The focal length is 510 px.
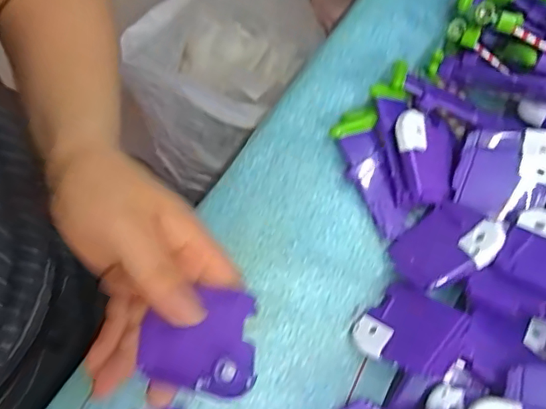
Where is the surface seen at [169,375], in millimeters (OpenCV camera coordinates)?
(-51, 84, 248)

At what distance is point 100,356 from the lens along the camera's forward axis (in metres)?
0.256

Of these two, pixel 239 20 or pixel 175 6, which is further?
pixel 239 20

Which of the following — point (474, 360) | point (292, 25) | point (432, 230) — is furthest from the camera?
point (292, 25)

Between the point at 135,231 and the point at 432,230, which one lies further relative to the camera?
the point at 432,230

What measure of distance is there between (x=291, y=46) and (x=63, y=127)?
677 millimetres

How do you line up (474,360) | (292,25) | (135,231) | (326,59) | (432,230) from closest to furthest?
(135,231) → (474,360) → (432,230) → (326,59) → (292,25)

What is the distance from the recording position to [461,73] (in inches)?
14.74

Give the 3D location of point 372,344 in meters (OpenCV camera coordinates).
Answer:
(0.062, 0.088, 0.323)

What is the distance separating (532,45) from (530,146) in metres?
0.069

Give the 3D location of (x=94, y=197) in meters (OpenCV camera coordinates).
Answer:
(-0.084, -0.003, 0.239)

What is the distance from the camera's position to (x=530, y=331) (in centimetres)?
32.6

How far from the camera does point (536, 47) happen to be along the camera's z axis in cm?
35.6

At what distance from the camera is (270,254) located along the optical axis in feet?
1.155

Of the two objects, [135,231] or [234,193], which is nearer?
[135,231]

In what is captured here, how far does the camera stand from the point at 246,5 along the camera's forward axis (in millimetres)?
903

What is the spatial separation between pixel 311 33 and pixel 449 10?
472 mm

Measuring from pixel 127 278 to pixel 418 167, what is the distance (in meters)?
0.203

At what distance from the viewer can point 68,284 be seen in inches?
16.95

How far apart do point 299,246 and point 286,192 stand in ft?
0.135

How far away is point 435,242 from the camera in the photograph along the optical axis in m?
0.340

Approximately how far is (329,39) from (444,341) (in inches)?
9.83

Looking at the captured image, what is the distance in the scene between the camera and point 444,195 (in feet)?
1.175
